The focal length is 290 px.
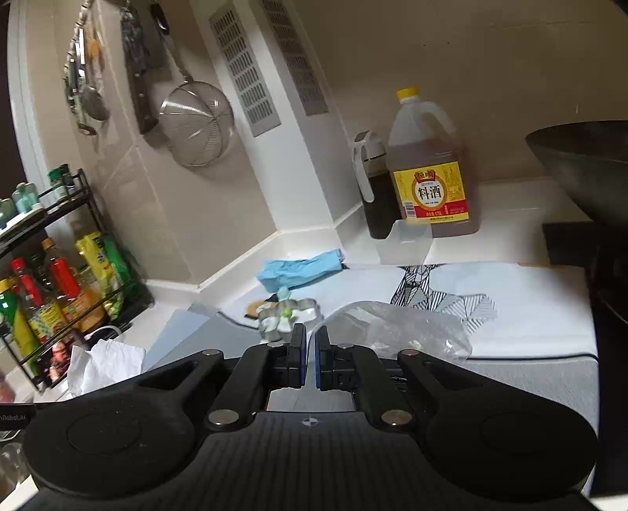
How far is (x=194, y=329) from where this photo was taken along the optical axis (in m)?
0.422

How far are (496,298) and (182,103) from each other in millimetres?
525

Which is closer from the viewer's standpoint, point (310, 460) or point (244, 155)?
point (310, 460)

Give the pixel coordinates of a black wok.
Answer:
(581, 165)

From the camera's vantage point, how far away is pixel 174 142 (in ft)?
1.392

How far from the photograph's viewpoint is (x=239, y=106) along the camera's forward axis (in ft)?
1.672

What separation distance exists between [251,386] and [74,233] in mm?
913

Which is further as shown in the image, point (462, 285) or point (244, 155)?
point (244, 155)

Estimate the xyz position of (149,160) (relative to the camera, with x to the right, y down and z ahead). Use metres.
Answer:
(-0.275, -0.174, 0.409)

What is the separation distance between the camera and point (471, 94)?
407 millimetres

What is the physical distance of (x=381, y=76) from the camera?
18.79 inches

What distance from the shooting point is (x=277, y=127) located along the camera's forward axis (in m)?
0.498

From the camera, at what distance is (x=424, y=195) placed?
447 millimetres

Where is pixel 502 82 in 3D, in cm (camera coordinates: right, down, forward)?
(32.7, -32.0, 36.1)

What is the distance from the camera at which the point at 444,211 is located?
44.2 cm

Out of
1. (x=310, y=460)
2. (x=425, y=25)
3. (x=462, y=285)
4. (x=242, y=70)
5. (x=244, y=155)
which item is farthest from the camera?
(x=244, y=155)

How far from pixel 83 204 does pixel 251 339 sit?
651 millimetres

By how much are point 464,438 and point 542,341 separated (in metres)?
0.211

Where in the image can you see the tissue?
(106, 366)

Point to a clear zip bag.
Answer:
(397, 326)
